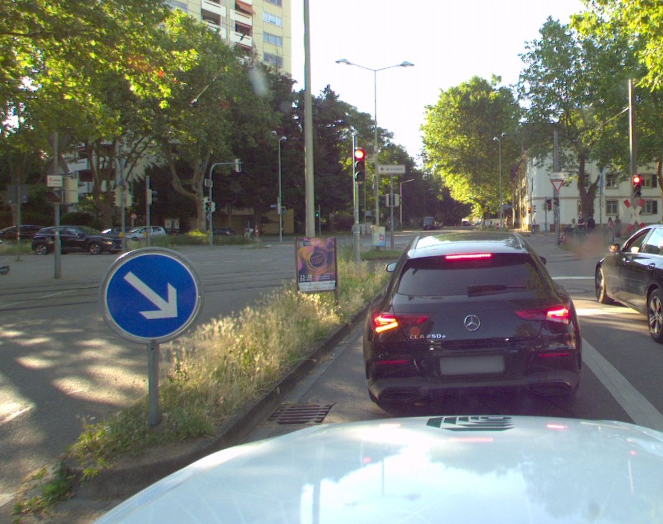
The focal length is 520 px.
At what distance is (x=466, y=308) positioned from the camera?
360cm

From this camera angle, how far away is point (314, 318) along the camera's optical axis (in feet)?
22.3

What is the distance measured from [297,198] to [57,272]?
1530 inches

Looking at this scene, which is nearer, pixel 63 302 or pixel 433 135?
pixel 63 302

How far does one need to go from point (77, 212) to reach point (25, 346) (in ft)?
205

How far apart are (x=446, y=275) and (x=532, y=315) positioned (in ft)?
2.41

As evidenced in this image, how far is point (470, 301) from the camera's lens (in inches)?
142

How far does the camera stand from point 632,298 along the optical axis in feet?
24.7

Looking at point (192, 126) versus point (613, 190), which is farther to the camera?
point (613, 190)

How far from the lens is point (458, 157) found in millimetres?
69662

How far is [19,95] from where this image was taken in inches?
701

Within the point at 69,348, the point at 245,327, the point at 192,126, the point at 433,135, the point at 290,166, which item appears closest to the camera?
the point at 245,327

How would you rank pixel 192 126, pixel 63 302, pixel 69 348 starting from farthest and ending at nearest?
pixel 192 126 > pixel 63 302 > pixel 69 348

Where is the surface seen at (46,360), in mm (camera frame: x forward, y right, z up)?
(7408, -3225, -1127)

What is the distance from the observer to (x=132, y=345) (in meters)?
7.99

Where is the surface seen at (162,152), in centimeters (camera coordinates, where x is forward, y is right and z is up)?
(5185, -1444, 994)

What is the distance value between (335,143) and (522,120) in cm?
2589

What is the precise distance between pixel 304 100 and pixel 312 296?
314 centimetres

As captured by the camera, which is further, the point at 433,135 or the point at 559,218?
the point at 433,135

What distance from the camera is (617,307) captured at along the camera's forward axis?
7689 mm

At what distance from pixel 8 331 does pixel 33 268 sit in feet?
49.2

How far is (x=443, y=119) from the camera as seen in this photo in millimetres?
62754

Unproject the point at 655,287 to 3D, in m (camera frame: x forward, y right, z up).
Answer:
(5.61, 3.93, -0.35)
